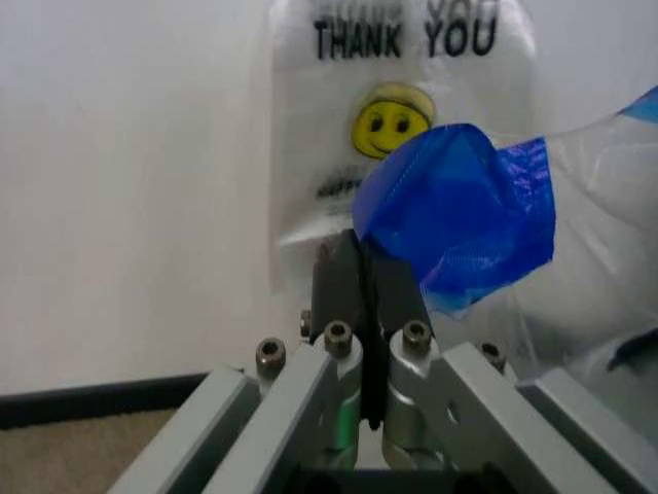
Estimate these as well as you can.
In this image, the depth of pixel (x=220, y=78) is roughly 432 mm.
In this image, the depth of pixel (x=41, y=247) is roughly 474 mm.
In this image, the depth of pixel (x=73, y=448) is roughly 538 mm.
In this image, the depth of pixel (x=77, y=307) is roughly 510 mm.
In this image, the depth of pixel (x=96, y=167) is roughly 447 mm.
